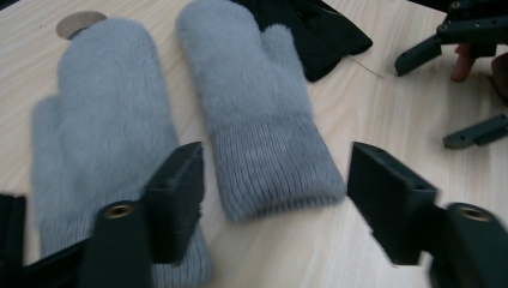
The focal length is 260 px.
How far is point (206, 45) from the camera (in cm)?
21.8
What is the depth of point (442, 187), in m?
0.201
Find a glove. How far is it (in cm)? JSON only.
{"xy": [331, 39], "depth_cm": 26.9}
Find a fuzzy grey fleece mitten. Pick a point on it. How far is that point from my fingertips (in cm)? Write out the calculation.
Where the fingertips would meet: pixel (276, 161), depth ≈ 11.4 cm
Fuzzy grey fleece mitten: pixel (279, 175), depth ≈ 16.8 cm
Ahead = object depth - fingertip depth = 16.8 - 11.4 = 5.4 cm
Right of the fingertips ≈ 0.7 cm
Down from the fingertips ≈ 1.3 cm
Total distance = √(ahead² + right² + down²) = √(5.4² + 0.7² + 1.3²) = 5.6 cm
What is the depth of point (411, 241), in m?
0.072
